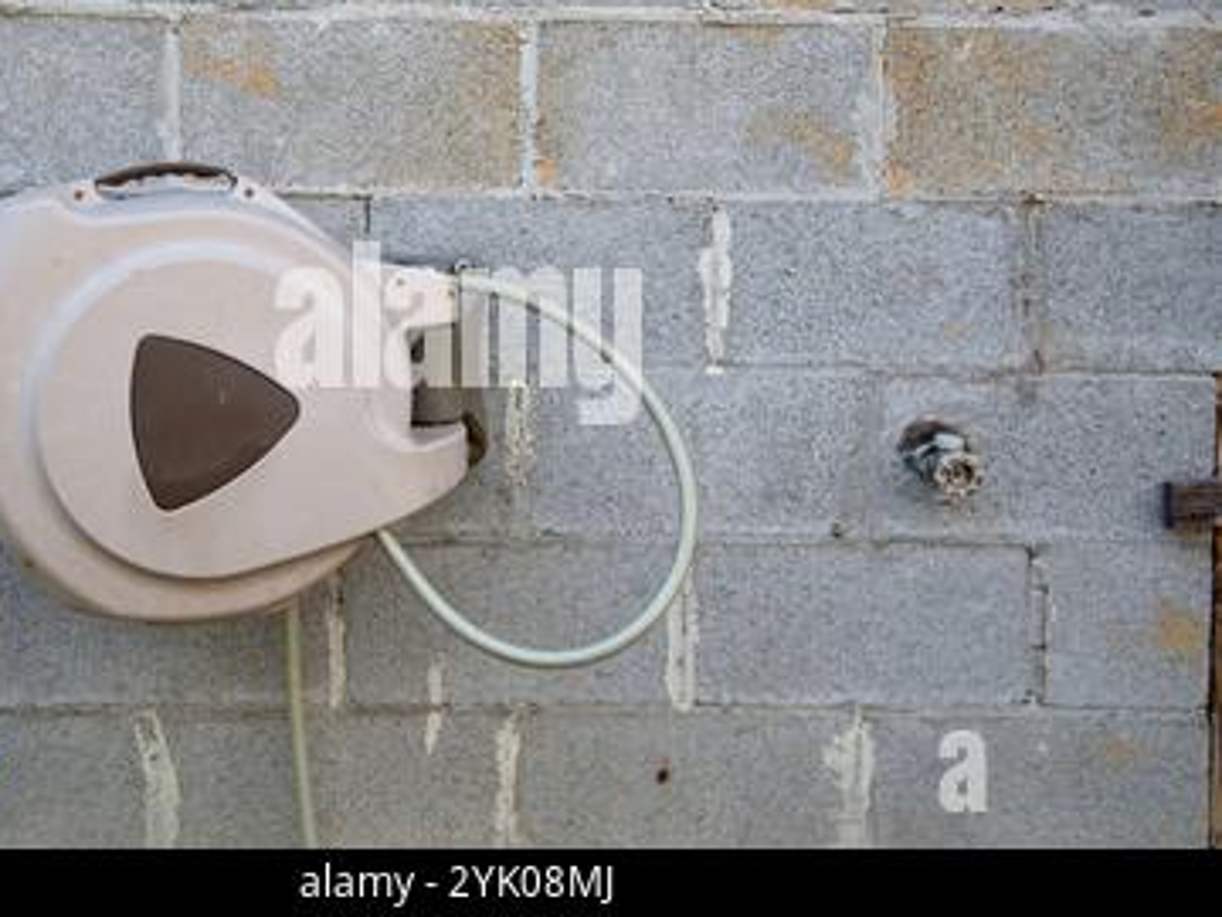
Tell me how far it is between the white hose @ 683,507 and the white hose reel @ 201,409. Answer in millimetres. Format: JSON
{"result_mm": 533}
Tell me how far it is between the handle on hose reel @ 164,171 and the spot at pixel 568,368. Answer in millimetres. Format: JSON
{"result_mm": 536}
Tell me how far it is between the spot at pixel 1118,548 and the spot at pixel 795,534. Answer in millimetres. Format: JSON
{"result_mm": 375}
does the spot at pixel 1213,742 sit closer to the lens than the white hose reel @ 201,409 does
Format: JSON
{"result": false}
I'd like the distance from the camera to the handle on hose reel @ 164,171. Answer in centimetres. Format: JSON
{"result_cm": 224.7}
